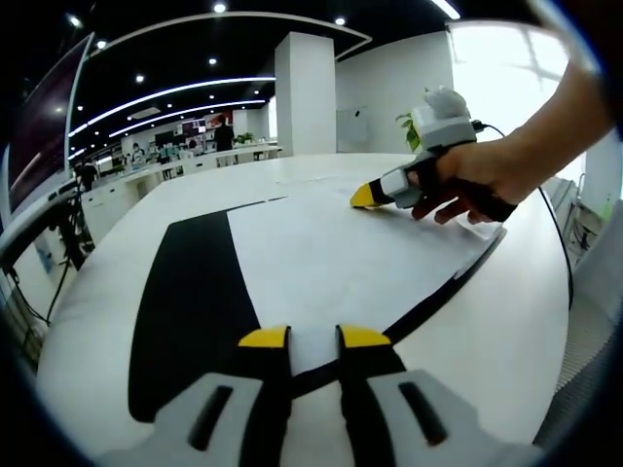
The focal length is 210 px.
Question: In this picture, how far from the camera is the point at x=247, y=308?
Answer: 5.5 inches

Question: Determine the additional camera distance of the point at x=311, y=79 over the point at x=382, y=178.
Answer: 81.9 inches

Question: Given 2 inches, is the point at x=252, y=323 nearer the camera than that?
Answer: nope

